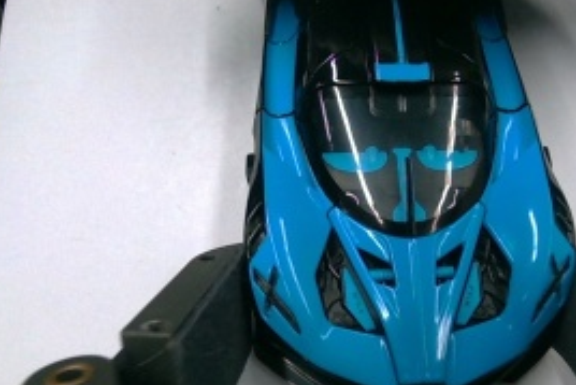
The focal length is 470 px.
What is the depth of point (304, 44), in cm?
9.8
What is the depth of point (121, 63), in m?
0.143
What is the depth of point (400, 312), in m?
0.079
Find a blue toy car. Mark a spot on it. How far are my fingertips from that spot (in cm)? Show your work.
Where the fingertips would meet: pixel (395, 265), depth ≈ 11.2 cm
Blue toy car: pixel (411, 226), depth ≈ 8.4 cm
Ahead = object depth - fingertip depth = 8.4 - 11.2 = -2.8 cm
Right of the fingertips ≈ 0.1 cm
Down from the fingertips ≈ -0.9 cm
Distance = sqrt(ahead^2 + right^2 + down^2) = sqrt((-2.8)^2 + 0.1^2 + (-0.9)^2) = 2.9 cm
